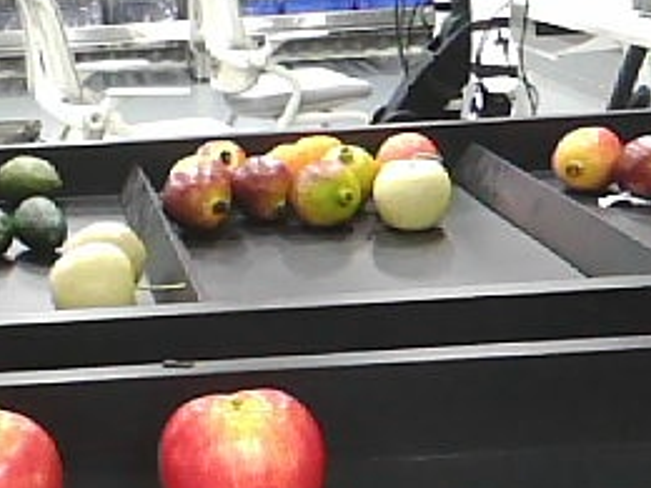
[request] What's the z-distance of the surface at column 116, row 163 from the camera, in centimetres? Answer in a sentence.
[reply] The distance between the lens and the surface at column 116, row 163 is 157.2 cm.
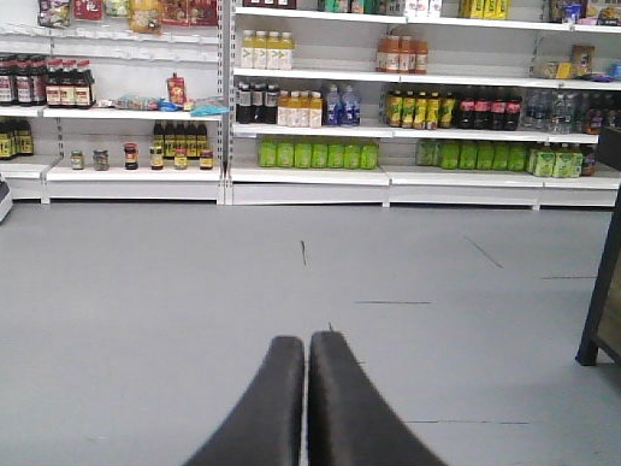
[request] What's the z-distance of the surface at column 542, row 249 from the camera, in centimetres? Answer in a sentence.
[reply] The distance between the lens and the surface at column 542, row 249 is 280.8 cm.
